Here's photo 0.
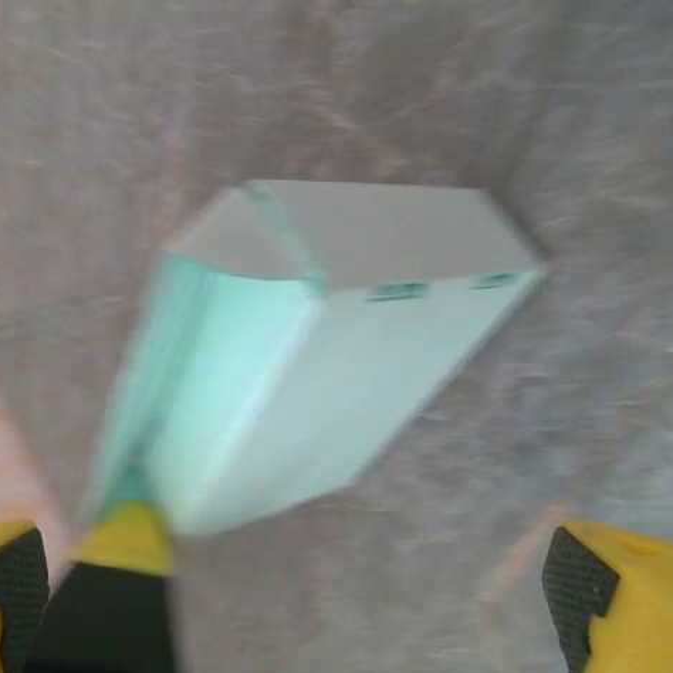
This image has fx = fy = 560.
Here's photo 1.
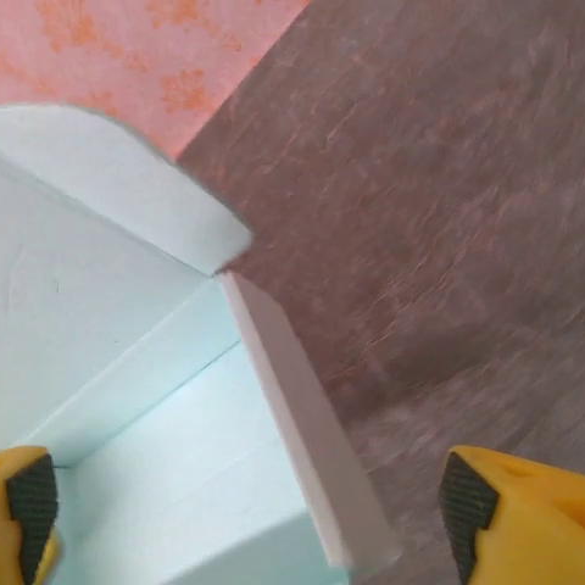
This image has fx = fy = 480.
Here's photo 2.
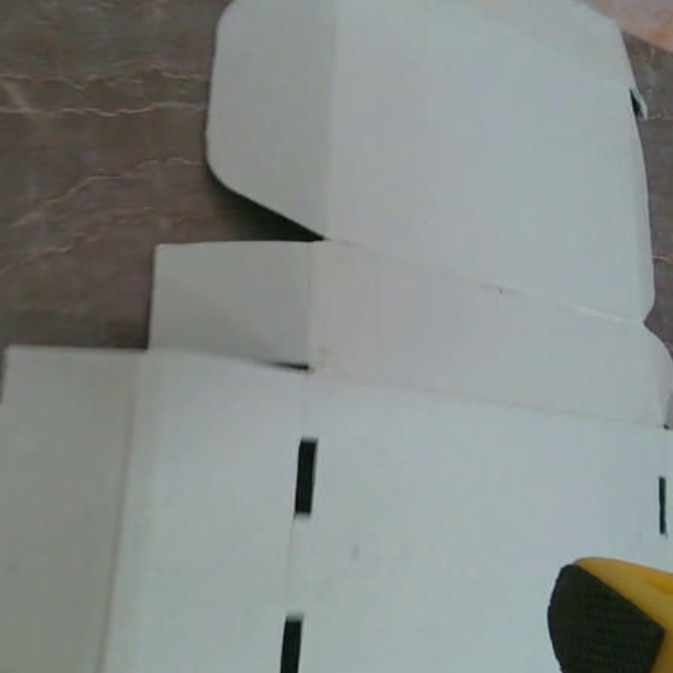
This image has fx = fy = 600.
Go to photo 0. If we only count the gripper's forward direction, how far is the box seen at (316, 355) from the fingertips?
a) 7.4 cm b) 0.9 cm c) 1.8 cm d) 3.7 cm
a
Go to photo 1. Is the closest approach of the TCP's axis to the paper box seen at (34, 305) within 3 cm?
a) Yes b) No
b
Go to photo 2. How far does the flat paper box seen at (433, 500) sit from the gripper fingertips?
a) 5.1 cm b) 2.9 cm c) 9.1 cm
c
